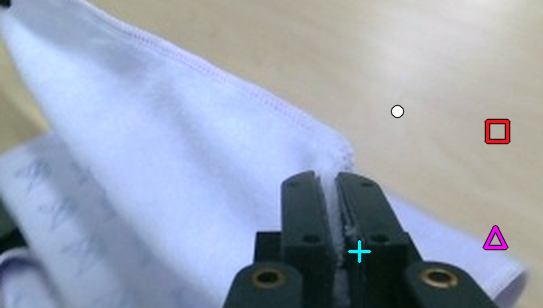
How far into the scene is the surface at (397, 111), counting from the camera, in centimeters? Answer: about 35.1 cm
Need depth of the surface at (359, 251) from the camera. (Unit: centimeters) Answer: about 7.7 cm
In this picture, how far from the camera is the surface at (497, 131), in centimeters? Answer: about 31.8 cm
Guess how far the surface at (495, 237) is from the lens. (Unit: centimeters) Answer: about 25.8 cm
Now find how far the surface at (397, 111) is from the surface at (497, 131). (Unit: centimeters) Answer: about 7.6 cm
